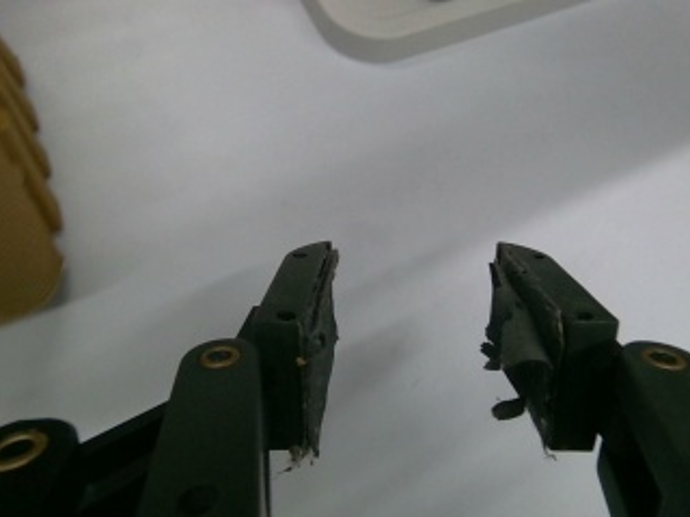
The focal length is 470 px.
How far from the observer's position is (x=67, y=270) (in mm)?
138

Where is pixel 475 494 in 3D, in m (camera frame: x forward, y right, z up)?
(0.124, 0.035, -0.064)

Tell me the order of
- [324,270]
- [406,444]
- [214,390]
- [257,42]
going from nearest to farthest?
1. [214,390]
2. [324,270]
3. [406,444]
4. [257,42]

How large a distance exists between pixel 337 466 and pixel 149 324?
65 millimetres

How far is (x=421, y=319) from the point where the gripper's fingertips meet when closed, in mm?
31

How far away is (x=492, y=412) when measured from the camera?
129mm

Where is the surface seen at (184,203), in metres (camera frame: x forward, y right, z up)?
(0.147, -0.049, 0.017)

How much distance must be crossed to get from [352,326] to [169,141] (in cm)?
8.5

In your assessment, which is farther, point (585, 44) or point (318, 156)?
point (585, 44)

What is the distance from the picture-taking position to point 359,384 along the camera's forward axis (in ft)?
0.433

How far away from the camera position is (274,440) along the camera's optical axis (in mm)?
78

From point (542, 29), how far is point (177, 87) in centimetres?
14.5

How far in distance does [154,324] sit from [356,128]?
0.296ft

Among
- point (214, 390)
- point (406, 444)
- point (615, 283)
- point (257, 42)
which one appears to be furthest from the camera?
point (257, 42)

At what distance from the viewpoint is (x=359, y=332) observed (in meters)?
0.137

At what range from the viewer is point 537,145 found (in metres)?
0.166

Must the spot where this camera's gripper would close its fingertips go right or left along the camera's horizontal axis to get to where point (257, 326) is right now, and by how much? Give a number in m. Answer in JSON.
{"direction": "left", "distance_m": 0.031}

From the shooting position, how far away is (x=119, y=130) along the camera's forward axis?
15.4 cm

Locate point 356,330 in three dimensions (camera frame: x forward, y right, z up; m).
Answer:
(0.137, 0.004, -0.021)

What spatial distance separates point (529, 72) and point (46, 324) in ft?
0.607

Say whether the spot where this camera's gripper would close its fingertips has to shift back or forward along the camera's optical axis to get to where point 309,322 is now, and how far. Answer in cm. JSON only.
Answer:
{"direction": "back", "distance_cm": 3.1}

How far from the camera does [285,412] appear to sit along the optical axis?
0.077m

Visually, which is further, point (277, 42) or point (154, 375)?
point (277, 42)

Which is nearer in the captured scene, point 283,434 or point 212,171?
point 283,434

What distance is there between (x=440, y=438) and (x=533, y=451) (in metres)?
0.027

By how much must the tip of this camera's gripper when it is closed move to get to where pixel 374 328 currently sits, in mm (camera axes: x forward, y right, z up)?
(26, -9, -14)

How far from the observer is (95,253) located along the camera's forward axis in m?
0.140
